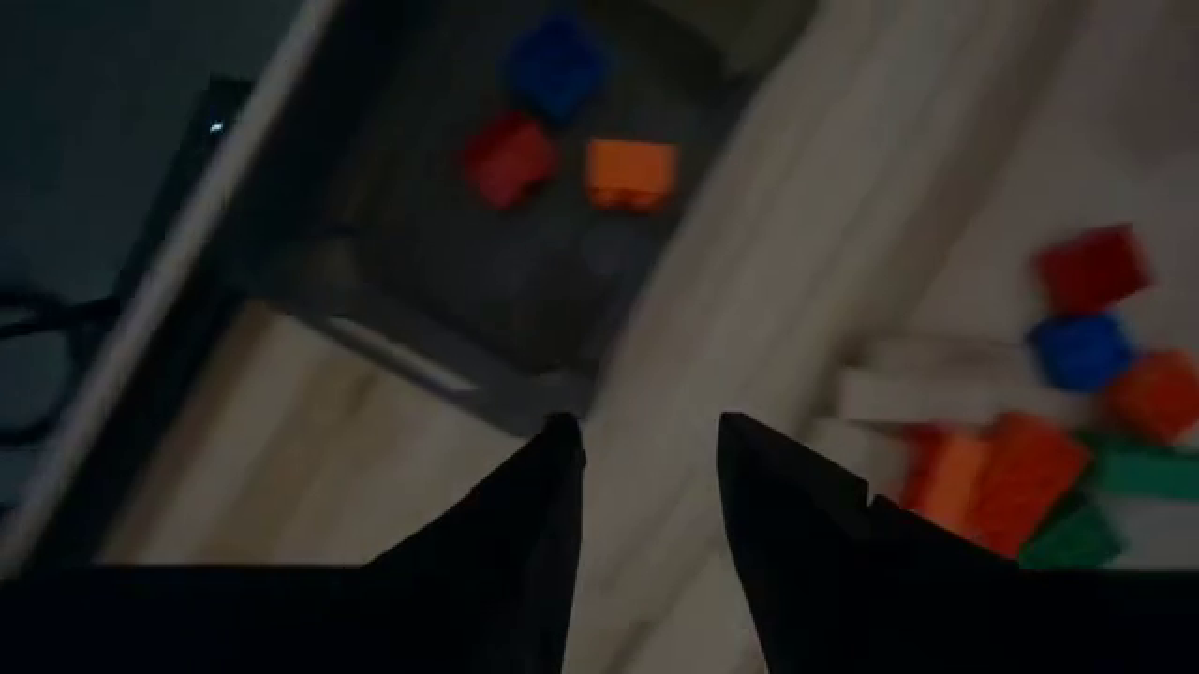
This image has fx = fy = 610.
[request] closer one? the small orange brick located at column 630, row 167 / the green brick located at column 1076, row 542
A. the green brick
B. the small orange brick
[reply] B
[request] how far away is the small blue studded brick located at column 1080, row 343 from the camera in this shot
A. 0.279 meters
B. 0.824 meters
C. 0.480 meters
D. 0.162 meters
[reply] A
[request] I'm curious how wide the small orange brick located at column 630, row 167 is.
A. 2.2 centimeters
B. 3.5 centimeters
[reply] B
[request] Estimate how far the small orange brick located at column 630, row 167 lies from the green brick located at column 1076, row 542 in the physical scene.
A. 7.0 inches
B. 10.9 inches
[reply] B
